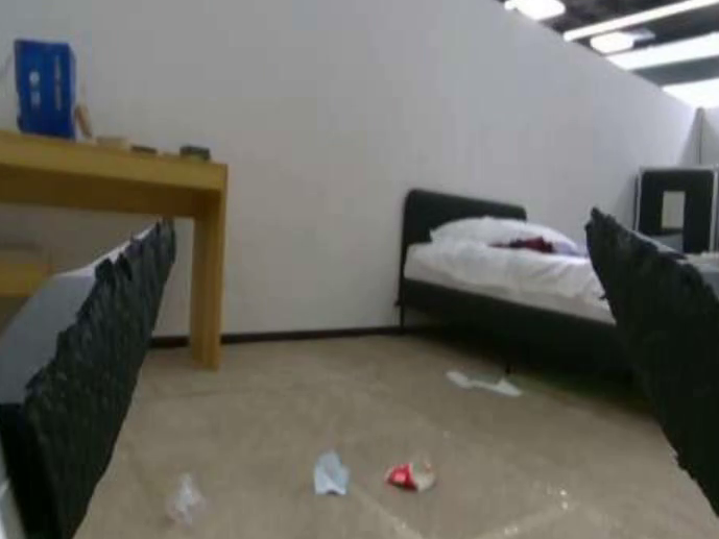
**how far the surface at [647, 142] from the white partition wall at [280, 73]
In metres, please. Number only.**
4.67

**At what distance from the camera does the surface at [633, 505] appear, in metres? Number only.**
1.65

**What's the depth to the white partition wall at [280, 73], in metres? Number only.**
3.11

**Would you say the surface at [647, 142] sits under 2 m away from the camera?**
no

